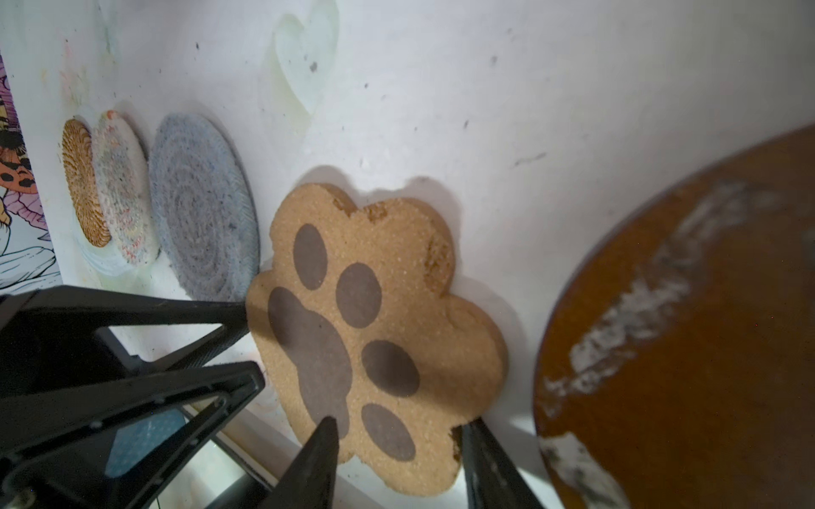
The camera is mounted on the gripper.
The sideways correction needed to align the end effector with the rattan coaster at pixel x=81, y=185 is 301mm to the left.
On the wrist cam picture, the rattan coaster at pixel x=81, y=185 is away from where the fingers aim, vertically, by 32mm up.
The rattan coaster at pixel x=81, y=185 lies ahead of the gripper tips, along the gripper axis, by 220mm.
